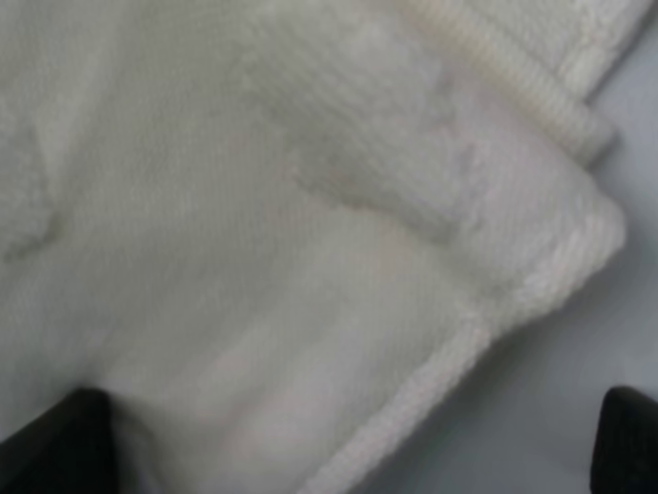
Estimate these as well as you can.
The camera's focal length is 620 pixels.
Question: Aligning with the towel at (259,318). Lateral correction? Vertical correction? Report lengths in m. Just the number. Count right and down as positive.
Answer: -0.016, -0.023

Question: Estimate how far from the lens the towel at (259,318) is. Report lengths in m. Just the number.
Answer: 0.105

